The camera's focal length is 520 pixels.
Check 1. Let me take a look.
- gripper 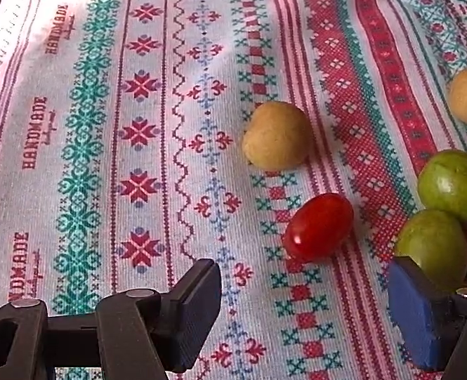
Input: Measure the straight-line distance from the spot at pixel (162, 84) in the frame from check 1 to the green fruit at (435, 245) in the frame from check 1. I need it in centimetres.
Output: 14.8 cm
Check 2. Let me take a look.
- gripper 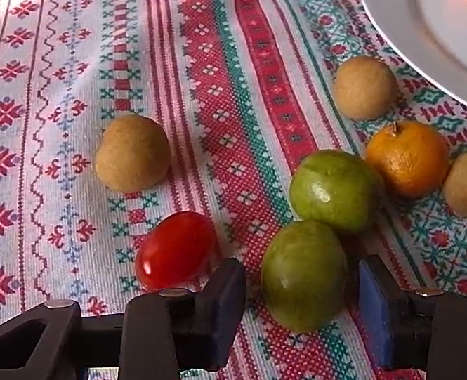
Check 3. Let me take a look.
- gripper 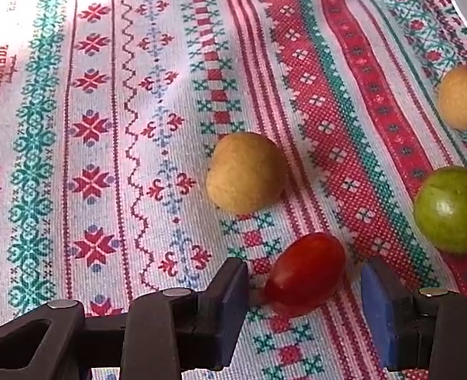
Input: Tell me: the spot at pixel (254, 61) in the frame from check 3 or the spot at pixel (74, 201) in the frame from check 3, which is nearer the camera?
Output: Going with the spot at pixel (74, 201) in the frame from check 3.
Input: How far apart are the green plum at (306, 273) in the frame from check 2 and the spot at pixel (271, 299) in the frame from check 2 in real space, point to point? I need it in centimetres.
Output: Straight line: 1.4 cm.
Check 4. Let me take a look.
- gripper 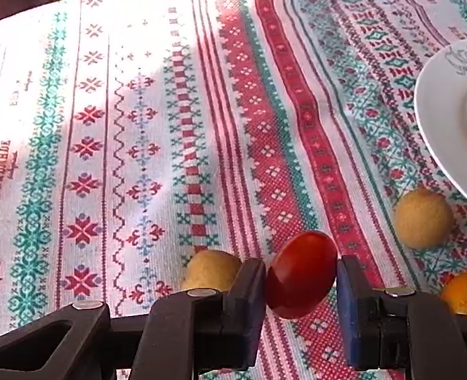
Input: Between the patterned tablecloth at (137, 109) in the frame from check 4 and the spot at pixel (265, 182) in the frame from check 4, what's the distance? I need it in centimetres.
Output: They're about 9.5 cm apart.
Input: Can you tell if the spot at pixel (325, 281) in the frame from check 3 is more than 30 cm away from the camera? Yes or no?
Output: no
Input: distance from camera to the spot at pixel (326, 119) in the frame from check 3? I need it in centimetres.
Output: The depth is 21.7 cm.
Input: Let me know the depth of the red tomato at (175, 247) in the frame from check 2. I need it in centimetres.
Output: Its depth is about 17.0 cm.
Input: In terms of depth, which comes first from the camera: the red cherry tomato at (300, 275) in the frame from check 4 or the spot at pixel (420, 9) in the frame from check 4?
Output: The red cherry tomato at (300, 275) in the frame from check 4 is in front.
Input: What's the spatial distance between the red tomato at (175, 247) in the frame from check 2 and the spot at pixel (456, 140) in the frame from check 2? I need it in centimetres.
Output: Best guess: 13.0 cm.
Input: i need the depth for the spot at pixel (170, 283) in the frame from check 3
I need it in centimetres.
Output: The depth is 17.7 cm.
